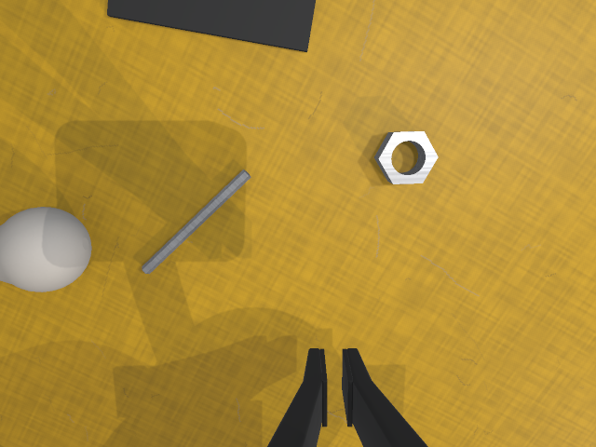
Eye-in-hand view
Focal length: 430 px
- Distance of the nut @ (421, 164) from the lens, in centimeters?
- 16.3 cm.
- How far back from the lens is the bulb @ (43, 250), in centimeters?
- 14.8 cm.
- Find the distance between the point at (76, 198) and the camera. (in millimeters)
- 174 mm.
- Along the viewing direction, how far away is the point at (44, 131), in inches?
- 6.6 in.
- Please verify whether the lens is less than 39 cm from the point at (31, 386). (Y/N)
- Y.
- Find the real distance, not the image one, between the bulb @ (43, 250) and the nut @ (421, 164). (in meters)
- 0.139 m.
